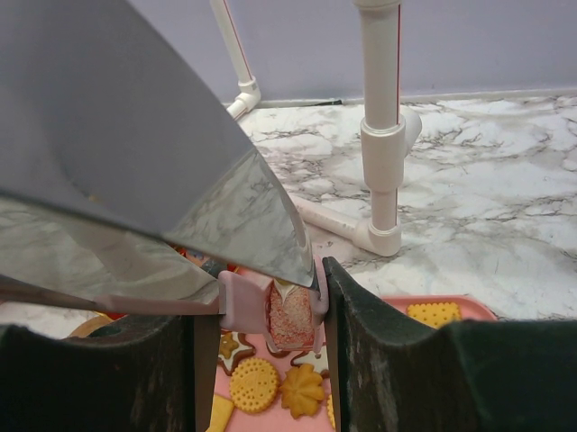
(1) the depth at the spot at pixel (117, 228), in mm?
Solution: 63 mm, roughly.
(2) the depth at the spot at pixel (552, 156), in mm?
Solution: 428 mm, roughly.
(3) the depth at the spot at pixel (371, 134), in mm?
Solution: 263 mm, roughly.
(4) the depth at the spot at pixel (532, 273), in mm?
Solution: 343 mm, roughly.
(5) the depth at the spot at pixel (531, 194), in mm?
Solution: 400 mm, roughly.
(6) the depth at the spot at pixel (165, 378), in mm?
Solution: 75 mm, roughly.
